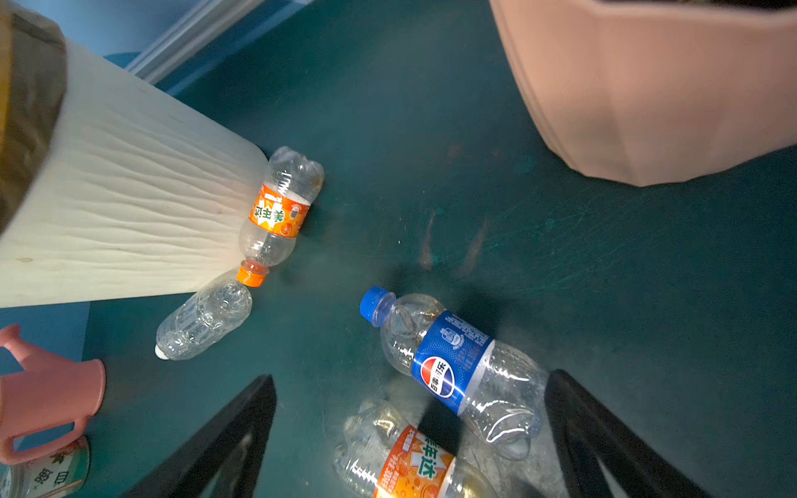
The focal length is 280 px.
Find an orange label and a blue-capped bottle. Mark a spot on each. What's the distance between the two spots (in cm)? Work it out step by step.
Orange label: pixel (419, 462), depth: about 20.2 cm
Blue-capped bottle: pixel (480, 376), depth: about 18.6 cm
Difference in the image plane: about 7.7 cm
Depth difference = 20.2 - 18.6 = 1.6 cm
Total distance = sqrt(difference in the image plane^2 + depth difference^2) = sqrt(7.7^2 + 1.6^2) = 7.9 cm
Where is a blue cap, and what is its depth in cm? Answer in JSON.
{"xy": [375, 294], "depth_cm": 25.1}
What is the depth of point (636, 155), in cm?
14.1
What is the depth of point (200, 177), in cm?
29.7
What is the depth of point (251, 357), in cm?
36.0
